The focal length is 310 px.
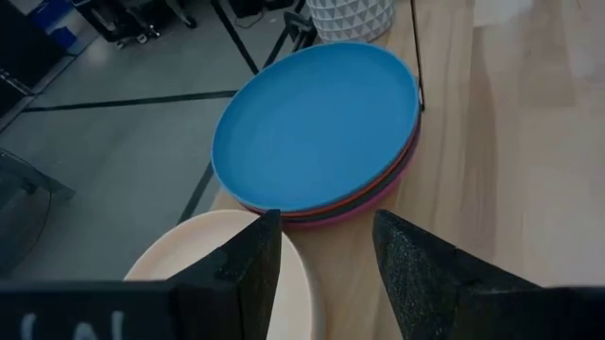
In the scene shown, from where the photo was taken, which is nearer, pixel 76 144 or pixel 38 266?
pixel 38 266

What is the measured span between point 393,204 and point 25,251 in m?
2.55

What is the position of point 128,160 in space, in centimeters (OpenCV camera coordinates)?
(-122.4, -9.0, 210.6)

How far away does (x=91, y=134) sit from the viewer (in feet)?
8.36

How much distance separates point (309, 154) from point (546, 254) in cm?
20.2

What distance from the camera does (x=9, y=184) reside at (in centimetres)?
224.2

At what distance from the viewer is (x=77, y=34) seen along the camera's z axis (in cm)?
427.0

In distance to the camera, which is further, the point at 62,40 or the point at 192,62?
the point at 62,40

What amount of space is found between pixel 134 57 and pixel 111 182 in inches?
70.88

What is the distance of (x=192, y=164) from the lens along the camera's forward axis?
5.994ft

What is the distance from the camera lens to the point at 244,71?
2.22 meters

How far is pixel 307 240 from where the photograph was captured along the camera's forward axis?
255mm

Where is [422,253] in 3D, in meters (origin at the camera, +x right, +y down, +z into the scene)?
(0.028, 0.019, 0.072)

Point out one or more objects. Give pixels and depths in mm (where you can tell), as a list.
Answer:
- bright blue plate [317, 124]: 304 mm
- peach plate [199, 255]

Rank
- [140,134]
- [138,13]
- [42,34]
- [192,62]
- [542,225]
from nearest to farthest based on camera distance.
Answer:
[542,225] < [140,134] < [192,62] < [138,13] < [42,34]

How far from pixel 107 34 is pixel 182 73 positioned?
165.8 cm

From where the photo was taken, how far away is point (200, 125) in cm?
203.2

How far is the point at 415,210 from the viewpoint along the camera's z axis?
0.28 meters
